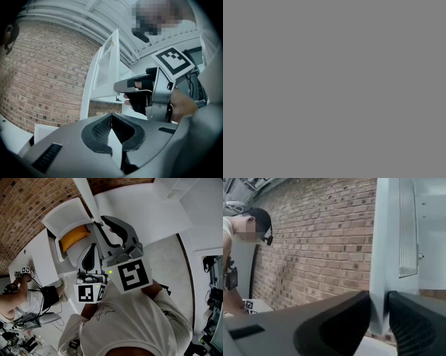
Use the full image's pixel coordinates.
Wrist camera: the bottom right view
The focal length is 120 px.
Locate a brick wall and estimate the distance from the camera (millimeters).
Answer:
[319,229], 1053 millimeters

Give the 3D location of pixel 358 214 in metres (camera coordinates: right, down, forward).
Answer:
(0.160, -0.378, 0.818)

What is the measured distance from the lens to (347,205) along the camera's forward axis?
889 mm

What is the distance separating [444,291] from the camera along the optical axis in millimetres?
470

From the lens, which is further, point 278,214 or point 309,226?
point 278,214

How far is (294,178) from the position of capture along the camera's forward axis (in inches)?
62.38

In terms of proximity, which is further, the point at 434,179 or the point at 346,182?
the point at 346,182

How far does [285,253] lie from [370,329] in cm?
135.8

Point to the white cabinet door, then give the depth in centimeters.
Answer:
(388, 189), 9.7 centimeters

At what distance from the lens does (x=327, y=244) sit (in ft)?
3.219

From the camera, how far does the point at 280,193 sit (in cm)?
176.1

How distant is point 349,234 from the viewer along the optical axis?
857 mm

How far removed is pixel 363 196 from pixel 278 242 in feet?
3.715

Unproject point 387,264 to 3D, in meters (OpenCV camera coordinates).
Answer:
(0.047, -0.001, 0.105)

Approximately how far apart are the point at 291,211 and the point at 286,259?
22.09 inches

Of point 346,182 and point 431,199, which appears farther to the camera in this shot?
point 346,182

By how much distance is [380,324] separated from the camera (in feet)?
0.366

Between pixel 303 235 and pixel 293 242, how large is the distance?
16.9 centimetres

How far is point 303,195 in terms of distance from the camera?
130.5 centimetres
